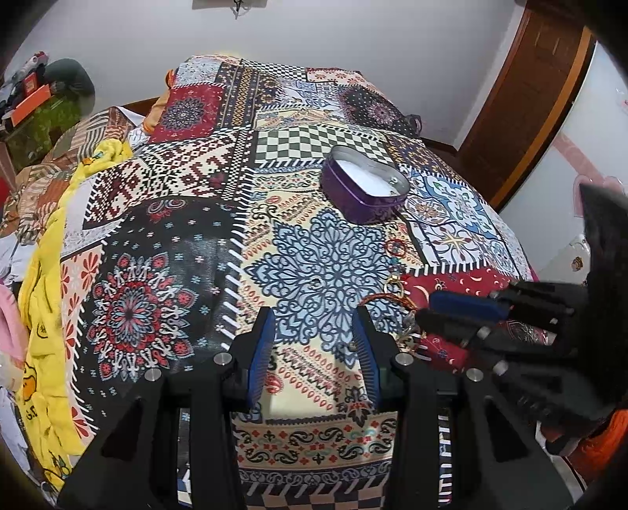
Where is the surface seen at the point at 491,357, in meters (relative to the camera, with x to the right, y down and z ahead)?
(0.094, 0.055, 0.093)

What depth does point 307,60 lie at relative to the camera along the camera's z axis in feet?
3.677

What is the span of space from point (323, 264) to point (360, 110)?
2.128 feet

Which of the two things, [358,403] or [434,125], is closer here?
[358,403]

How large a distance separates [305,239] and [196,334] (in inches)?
4.78

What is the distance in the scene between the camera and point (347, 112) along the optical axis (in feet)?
2.036

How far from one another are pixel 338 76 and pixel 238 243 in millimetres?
803

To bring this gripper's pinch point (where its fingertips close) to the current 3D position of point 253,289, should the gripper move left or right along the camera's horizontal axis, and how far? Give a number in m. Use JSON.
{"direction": "left", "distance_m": 0.044}

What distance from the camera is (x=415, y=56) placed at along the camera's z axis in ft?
3.758

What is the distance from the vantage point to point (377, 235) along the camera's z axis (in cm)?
21.9

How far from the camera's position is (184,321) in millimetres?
145

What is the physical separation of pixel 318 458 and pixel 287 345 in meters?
0.082

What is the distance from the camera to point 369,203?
20.8cm

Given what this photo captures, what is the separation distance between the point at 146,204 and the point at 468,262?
0.336 m

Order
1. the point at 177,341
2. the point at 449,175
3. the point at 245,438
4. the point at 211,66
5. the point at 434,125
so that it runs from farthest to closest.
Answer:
1. the point at 434,125
2. the point at 211,66
3. the point at 449,175
4. the point at 177,341
5. the point at 245,438

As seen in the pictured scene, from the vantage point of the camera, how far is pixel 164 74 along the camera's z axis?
910 mm

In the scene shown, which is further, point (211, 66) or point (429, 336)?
point (211, 66)

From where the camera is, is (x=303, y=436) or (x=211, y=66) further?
(x=211, y=66)

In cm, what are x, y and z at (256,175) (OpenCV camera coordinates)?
(-6.8, -9.1, 26.7)

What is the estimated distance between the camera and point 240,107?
1.650ft

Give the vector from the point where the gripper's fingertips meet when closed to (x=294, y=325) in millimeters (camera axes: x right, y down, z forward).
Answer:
(-14, 17, 37)

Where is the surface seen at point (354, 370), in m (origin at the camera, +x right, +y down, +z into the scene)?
(0.027, 0.080, 0.149)

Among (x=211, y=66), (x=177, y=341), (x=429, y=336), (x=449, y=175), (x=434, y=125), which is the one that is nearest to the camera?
(x=177, y=341)

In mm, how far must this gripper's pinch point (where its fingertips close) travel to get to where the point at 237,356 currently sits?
58

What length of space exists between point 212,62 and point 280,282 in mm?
697

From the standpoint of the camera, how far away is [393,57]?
1152mm

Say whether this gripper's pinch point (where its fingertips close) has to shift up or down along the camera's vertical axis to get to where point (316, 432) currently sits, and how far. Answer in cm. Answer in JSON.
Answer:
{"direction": "down", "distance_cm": 7.5}
